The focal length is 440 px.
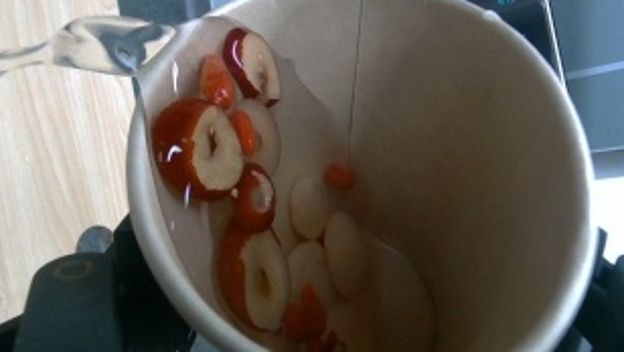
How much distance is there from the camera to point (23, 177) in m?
0.356

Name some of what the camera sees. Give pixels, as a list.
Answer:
- thin paper cup (357, 187)

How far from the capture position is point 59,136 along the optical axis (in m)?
0.391

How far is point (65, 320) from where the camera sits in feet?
0.193

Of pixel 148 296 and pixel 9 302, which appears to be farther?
pixel 9 302

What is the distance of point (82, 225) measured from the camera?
1.317ft

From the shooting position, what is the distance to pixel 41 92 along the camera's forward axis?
380 millimetres

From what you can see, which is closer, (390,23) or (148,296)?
(148,296)

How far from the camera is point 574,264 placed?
2.88 inches

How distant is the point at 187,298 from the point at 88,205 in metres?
0.395

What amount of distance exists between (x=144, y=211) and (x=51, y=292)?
0.017 m

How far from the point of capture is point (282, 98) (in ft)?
0.422

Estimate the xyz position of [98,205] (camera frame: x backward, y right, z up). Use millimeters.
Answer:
(-421, -207, -28)

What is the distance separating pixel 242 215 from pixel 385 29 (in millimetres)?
71

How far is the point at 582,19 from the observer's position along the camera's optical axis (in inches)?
68.08

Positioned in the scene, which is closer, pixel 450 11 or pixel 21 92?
pixel 450 11

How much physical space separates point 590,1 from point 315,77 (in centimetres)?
201.6

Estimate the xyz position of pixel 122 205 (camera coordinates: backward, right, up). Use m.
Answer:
(-0.448, -0.195, -0.030)
